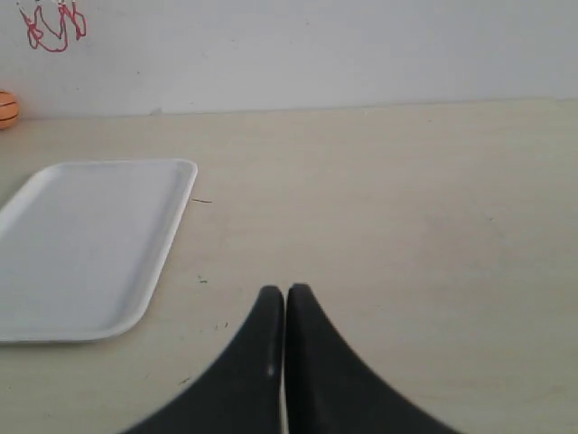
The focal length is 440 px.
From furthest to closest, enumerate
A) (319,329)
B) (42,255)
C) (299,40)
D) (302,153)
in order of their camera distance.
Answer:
(299,40) > (302,153) > (42,255) > (319,329)

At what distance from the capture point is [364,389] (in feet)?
0.233

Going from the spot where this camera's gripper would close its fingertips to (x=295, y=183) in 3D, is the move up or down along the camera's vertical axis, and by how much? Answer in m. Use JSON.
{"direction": "up", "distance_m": 0.048}

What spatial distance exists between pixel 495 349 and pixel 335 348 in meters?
0.271

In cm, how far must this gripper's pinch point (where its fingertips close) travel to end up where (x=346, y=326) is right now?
22.4

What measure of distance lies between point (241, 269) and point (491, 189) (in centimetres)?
27.2

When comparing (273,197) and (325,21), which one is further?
(325,21)

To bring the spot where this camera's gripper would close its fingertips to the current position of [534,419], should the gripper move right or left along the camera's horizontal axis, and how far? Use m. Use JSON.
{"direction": "right", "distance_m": 0.147}

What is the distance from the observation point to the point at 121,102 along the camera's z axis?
0.672m

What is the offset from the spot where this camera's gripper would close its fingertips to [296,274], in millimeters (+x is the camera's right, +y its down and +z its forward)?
(8, 33, 258)

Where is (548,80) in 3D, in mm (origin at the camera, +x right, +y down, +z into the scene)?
(367, -165, 632)

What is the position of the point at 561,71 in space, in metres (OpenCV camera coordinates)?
(0.379, -0.175, 0.623)

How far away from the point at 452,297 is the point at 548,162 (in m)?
0.252

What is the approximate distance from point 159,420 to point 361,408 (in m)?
0.028

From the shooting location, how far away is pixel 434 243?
0.400 meters

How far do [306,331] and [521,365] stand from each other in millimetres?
268

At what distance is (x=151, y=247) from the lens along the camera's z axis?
16.50 inches

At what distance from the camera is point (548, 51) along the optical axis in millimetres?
607

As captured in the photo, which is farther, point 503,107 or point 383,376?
point 503,107

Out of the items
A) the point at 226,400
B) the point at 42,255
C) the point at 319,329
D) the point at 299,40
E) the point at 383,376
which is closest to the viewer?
the point at 226,400

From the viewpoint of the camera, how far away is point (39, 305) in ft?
1.206

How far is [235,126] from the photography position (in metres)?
0.636

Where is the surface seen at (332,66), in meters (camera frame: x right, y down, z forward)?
(0.064, -0.186, 0.630)

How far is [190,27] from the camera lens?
606 millimetres

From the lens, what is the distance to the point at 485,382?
0.946 feet

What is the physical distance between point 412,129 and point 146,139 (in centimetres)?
36.0

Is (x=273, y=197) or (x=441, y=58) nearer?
(x=273, y=197)
